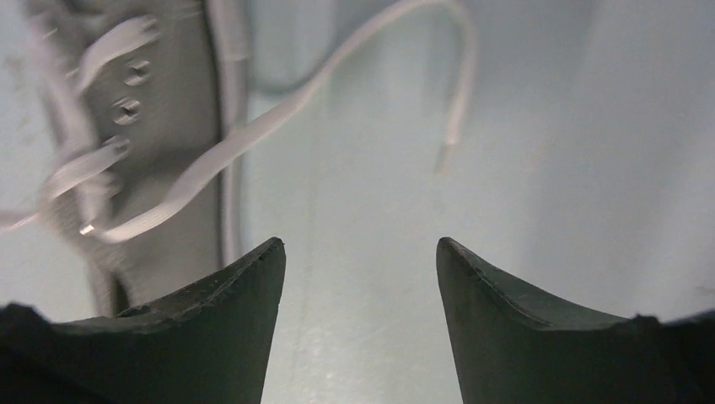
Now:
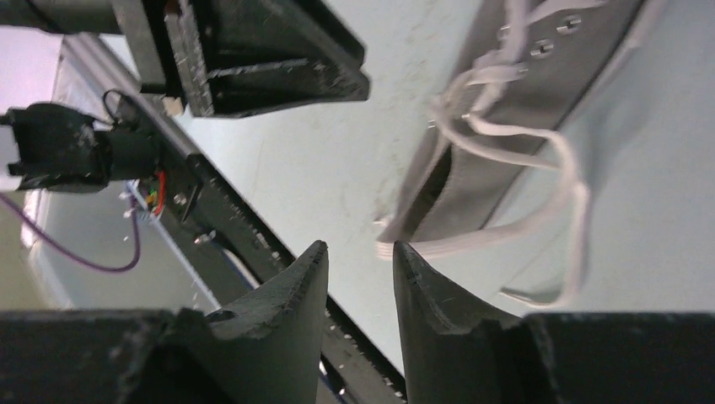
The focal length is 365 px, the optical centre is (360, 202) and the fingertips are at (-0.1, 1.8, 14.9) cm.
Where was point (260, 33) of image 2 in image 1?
out of view
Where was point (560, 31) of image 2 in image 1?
[132, 84]
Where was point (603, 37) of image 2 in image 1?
[191, 67]
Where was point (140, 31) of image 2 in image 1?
out of view
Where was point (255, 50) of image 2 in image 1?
out of view
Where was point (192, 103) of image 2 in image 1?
out of view
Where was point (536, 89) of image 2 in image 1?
[160, 149]
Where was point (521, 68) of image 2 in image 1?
[116, 144]
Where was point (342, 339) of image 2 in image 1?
out of view
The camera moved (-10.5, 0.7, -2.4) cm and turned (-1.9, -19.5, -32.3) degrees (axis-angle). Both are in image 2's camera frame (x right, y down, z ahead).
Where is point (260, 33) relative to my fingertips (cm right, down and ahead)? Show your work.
Match in image 1: out of view, so can't triangulate
Depth by eye ≈ 15.3 cm
Right of the camera = (x − centre x) × depth / focal length = (260 − 360) × 15.3 / 365 = -4.2 cm
Down from the camera = (y − centre y) × depth / focal length = (33 − 202) × 15.3 / 365 = -7.1 cm
Offset = (right, down, depth) − fingertips = (-4.2, -7.1, 15.3) − (-0.1, 1.8, 14.9) = (-4.1, -8.9, 0.4) cm
Between the fingers? no
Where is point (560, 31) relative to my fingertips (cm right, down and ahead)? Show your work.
Match in image 1: (132, 84)
Lens distortion: small
Without the rotation = (132, 84) rotated by (1.9, 19.5, 32.3) degrees = (360, 21)
Disparity in x = 360 − 560 = -200 px
Pixels from centre = 360 − 360 = 0 px
Depth = (focal length × move right − pixels from centre × move ahead) / disparity = (365 × (-10.5) − 0 × (-2.4)) / (-200) = (-3832.5 − 0) / (-200) = -3832.5 / (-200) = 19.2 cm
Right of the camera ≈ 10.7 cm
Down from the camera ≈ -9.1 cm
Offset = (right, down, depth) − fingertips = (10.7, -9.1, 19.2) − (-0.1, 1.8, 14.9) = (10.8, -10.9, 4.3) cm
Between the fingers? no
